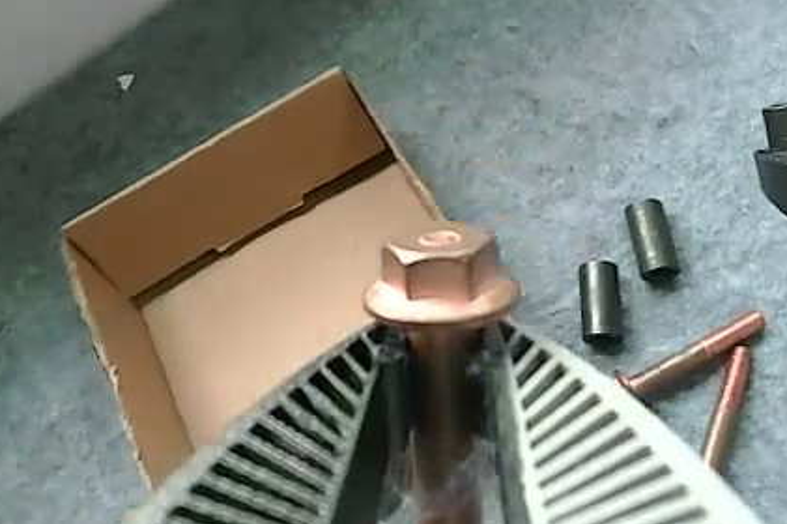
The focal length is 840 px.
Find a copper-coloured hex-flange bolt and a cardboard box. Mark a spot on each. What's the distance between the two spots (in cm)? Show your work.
Copper-coloured hex-flange bolt: at (442, 289), depth ≈ 12.2 cm
Cardboard box: at (223, 270), depth ≈ 41.9 cm
Offset in the image plane ≈ 11.8 cm
Depth offset = 41.9 - 12.2 = 29.7 cm
Total distance = sqrt(offset in the image plane^2 + depth offset^2) = sqrt(11.8^2 + 29.7^2) = 32.0 cm
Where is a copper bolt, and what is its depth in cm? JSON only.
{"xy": [724, 416], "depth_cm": 34.1}
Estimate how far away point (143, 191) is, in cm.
38.6
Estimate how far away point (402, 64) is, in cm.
45.9
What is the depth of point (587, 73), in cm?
43.5
